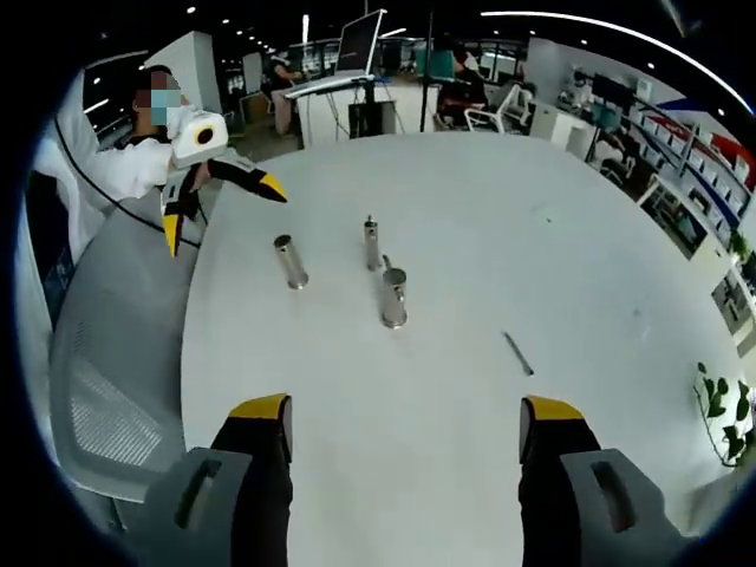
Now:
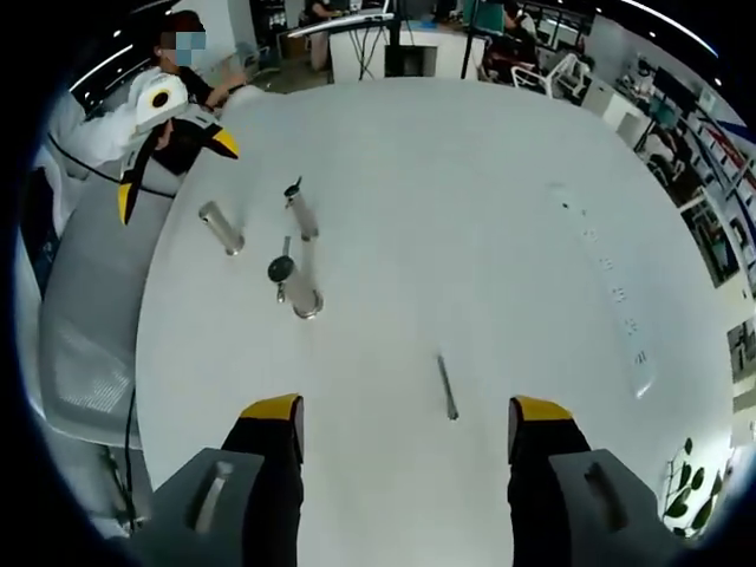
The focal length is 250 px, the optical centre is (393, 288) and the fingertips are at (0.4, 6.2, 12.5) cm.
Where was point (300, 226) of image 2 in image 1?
[367, 256]
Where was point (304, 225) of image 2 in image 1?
[370, 255]
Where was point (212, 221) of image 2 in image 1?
[287, 253]
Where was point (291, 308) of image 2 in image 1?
[381, 324]
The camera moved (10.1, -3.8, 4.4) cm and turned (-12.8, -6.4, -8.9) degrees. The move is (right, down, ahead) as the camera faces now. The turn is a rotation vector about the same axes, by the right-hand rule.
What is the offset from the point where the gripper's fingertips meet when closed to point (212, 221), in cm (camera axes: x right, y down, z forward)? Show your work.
In image 1: (287, 253)
Lens distortion: too large to triangulate
Depth ≈ 18.1 cm
Right of the camera ≈ -16.9 cm
Down from the camera ≈ -6.2 cm
From the fingertips = (right, down, depth) - fingertips = (-16.9, -6.2, 18.1) - (0.4, 6.2, 12.5) = (-17.3, -12.4, 5.6) cm
Between the fingers? no
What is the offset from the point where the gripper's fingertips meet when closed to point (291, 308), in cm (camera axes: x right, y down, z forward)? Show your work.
In image 1: (381, 324)
Lens distortion: small
Corrected for the turn = (381, 324) rotated by (12.8, 6.4, 8.9) degrees = (408, 268)
Parallax in x = 408 - 291 = 117 px
Pixels from centre = 408 - 393 = 15 px
Depth = (focal length × move right - pixels from centre × move ahead) / parallax = (250 × 10.1 - 15 × 4.4) / 117 = (2525 - 66) / 117 = 2459 / 117 = 21.0 cm
Right of the camera ≈ -9.1 cm
Down from the camera ≈ 1.8 cm
From the fingertips = (right, down, depth) - fingertips = (-9.1, 1.8, 21.0) - (0.4, 6.2, 12.5) = (-9.5, -4.4, 8.5) cm
Between the fingers? no
